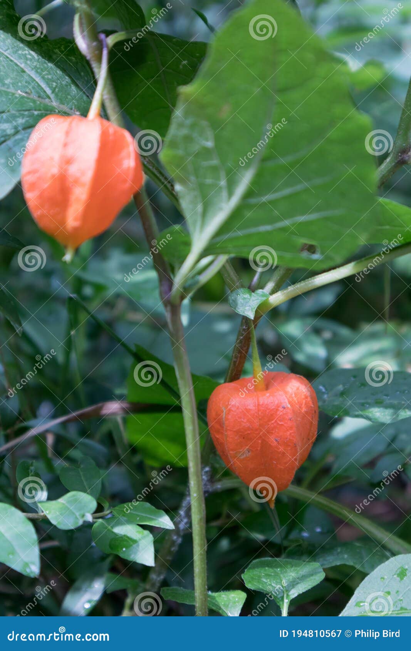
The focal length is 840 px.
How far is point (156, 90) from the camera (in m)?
0.393
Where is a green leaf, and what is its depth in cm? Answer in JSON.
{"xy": [165, 420], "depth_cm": 43.6}
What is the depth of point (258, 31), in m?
0.277
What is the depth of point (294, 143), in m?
0.287
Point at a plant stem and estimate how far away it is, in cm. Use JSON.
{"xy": [183, 402], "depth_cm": 32.5}
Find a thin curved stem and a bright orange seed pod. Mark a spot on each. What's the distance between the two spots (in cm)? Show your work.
Thin curved stem: at (100, 81), depth ≈ 31.8 cm
Bright orange seed pod: at (79, 176), depth ≈ 29.4 cm
Difference across the image ≈ 4.1 cm
Depth difference = 31.8 - 29.4 = 2.4 cm
Distance = √(difference across the image² + depth difference²) = √(4.1² + 2.4²) = 4.8 cm
